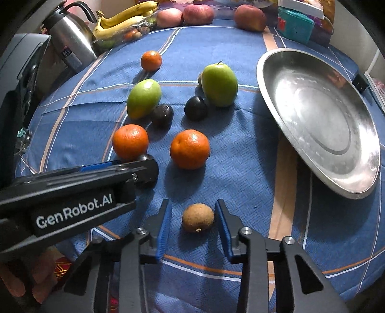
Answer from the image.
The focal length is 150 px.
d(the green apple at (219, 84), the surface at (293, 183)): 4.7 in.
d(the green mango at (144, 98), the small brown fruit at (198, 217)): 5.0 in.
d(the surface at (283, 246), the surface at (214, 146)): 4.2 in.
